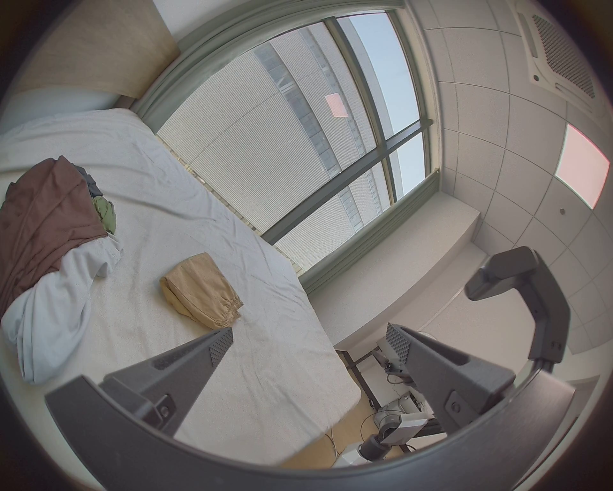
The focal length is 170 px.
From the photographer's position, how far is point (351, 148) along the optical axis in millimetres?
1551

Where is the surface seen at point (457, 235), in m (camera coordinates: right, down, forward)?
(2.174, -0.156, 1.838)

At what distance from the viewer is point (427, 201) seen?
89.46 inches

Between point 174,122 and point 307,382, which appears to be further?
point 174,122

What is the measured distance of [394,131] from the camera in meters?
1.579

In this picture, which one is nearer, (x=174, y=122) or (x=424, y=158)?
(x=174, y=122)

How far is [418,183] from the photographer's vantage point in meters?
2.272

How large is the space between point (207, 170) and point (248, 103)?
23.98 inches

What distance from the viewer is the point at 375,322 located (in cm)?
203.8

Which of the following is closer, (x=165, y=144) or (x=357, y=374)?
(x=165, y=144)

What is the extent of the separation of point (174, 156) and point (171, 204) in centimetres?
60.5

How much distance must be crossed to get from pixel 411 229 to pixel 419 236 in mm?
151

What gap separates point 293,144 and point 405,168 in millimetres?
1691

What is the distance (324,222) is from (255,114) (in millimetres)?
1267

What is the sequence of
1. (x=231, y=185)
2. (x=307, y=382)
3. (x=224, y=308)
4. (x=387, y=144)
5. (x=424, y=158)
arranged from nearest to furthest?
(x=224, y=308), (x=307, y=382), (x=231, y=185), (x=387, y=144), (x=424, y=158)

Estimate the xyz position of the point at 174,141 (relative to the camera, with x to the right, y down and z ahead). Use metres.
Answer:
(-0.943, -0.753, 0.864)

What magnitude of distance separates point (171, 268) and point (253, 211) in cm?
117.2

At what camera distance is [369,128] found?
4.868 ft

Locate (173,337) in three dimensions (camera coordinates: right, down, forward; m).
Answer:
(-0.309, 0.213, 0.291)

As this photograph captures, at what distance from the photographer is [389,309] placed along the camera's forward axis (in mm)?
1972

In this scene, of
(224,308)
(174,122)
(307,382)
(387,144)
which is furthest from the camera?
(387,144)

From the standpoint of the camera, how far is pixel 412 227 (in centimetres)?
219.0

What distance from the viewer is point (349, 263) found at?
2260 mm
